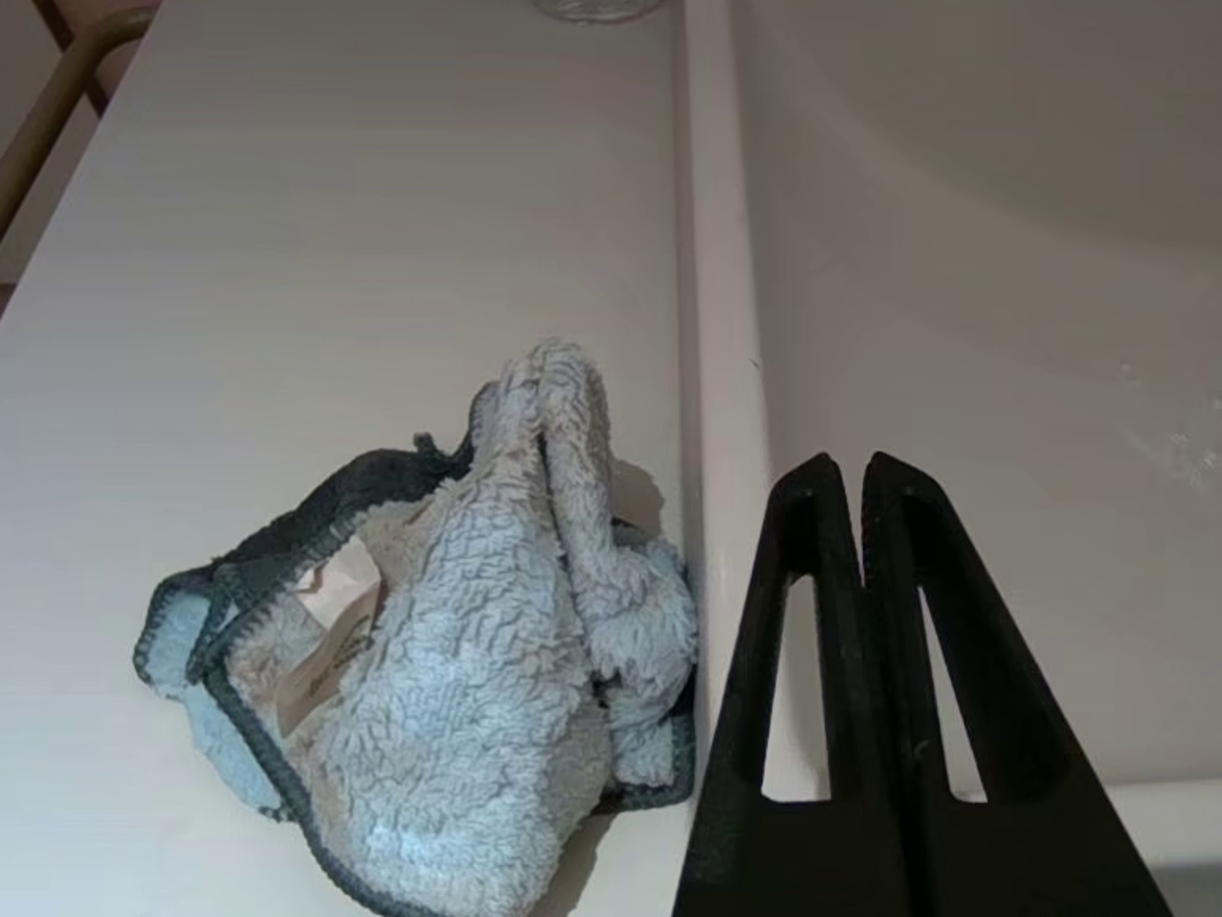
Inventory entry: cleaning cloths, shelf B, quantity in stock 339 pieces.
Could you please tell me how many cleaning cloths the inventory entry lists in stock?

The entry lists 339 pieces in stock.

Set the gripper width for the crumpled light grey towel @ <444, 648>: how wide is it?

~11.4 cm.

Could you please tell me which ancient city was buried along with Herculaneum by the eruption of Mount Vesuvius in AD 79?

Pompeii was buried by that eruption.

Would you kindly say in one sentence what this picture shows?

It shows a black gripper beside a rumpled cloth on a white surface that borders a pale basin-like area.

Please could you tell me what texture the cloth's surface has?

The cloth has a fluffy, tufted pile.

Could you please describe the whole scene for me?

A crumpled, fluffy light grey cloth with dark edging lies on a smooth white surface, next to a raised pale rim. To the right of the rim is a pale, smooth recessed area, and a black two-fingered gripper reaches in from the bottom. The base of a clear object shows at the top edge, and a tan bar is visible in the upper left corner.

